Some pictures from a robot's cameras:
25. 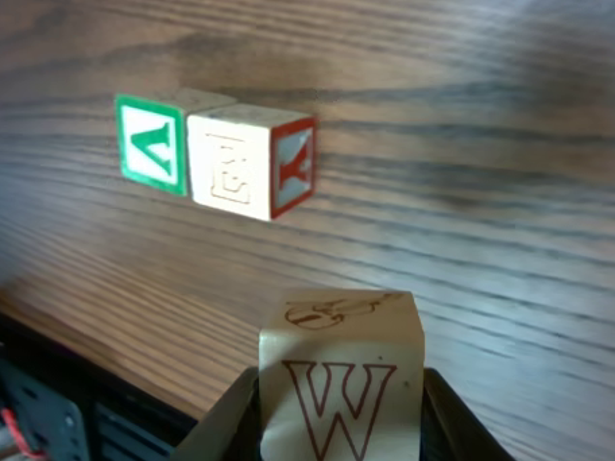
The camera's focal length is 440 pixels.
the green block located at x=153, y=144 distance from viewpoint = 15 centimeters
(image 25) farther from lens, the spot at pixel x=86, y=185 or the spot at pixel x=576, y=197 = The spot at pixel x=86, y=185
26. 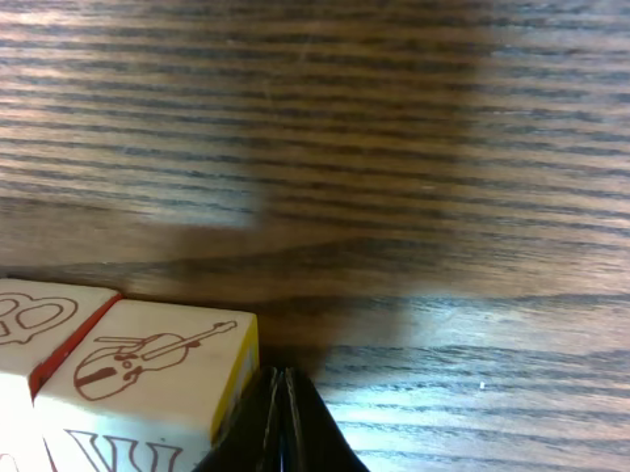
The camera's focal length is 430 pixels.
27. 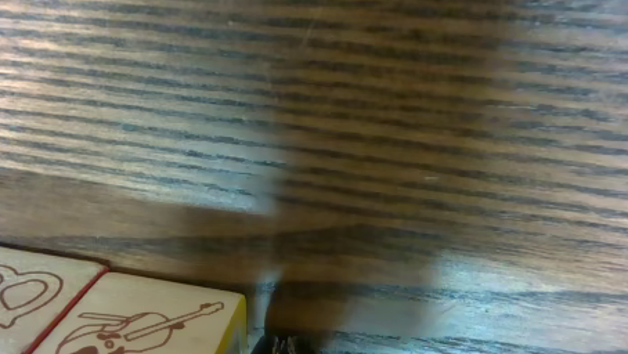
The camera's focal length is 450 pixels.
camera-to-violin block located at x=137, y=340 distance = 7 centimeters
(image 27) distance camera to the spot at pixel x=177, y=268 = 9 centimeters
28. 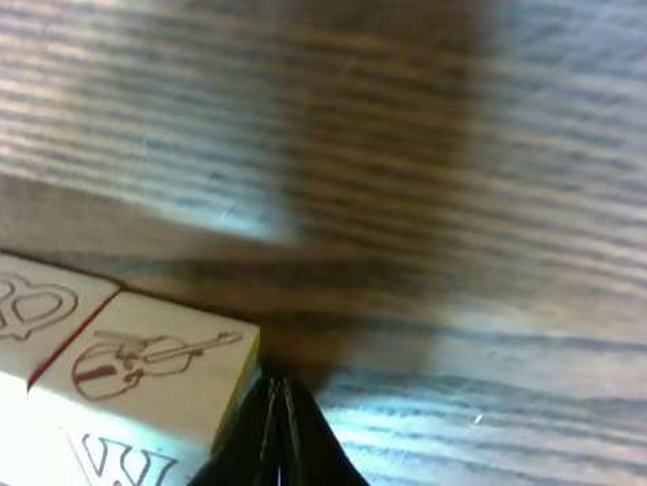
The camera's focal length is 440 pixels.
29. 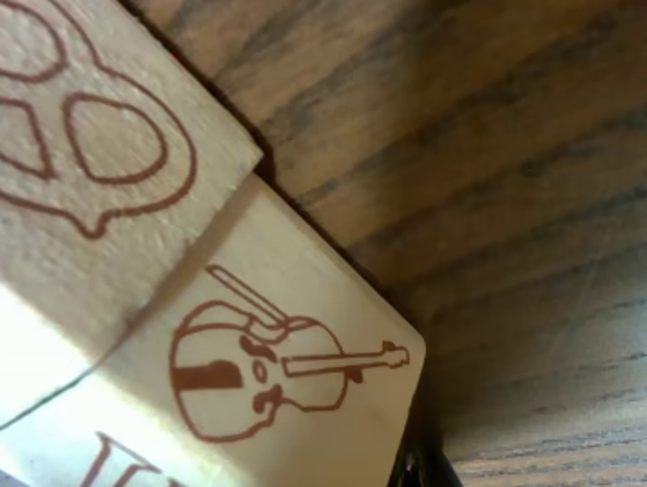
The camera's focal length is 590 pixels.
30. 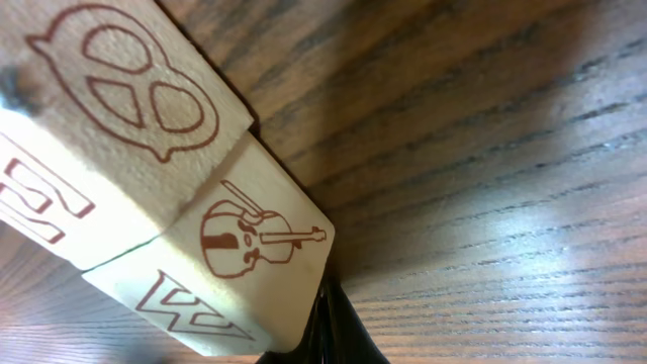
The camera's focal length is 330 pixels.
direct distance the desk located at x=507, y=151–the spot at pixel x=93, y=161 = 6 centimeters
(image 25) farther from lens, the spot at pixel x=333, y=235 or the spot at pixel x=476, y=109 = The spot at pixel x=333, y=235
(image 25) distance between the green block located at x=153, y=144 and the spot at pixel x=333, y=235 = 7 centimeters
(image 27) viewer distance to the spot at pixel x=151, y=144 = 8 centimeters
